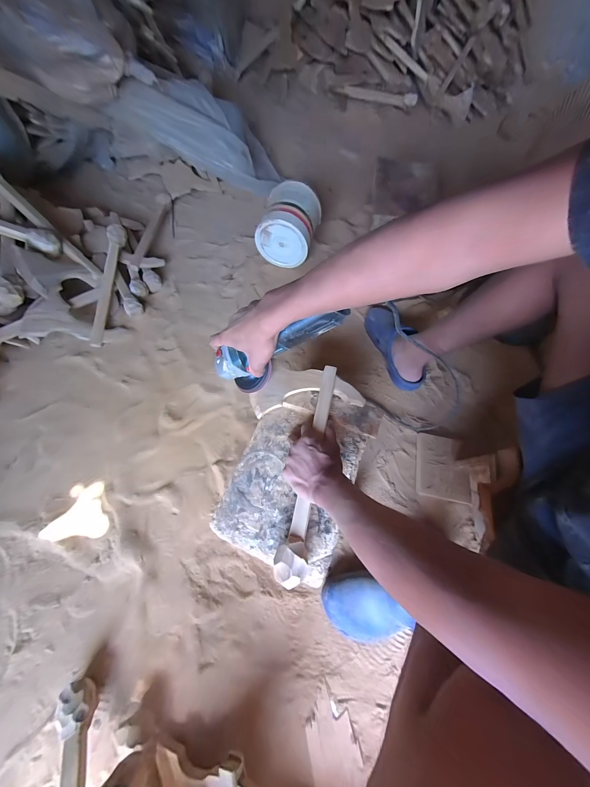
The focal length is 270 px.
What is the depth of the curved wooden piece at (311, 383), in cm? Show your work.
Opposite edges: (250, 403), (357, 390)
Real size ≈ 21.8 cm
Size in the image = √((357 − 250)² + (403 − 390)²) = 108 px
Distance from the camera = focal length × real size ÷ size in the image = 270 × 21.8 ÷ 108 = 54.5 cm
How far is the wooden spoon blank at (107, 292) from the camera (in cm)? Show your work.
Opposite edges: (118, 223), (99, 346)
Real size ≈ 37.8 cm
Size in the image = √((118 − 99)² + (346 − 223)²) = 124 px
Distance from the camera = focal length × real size ÷ size in the image = 270 × 37.8 ÷ 124 = 82.3 cm
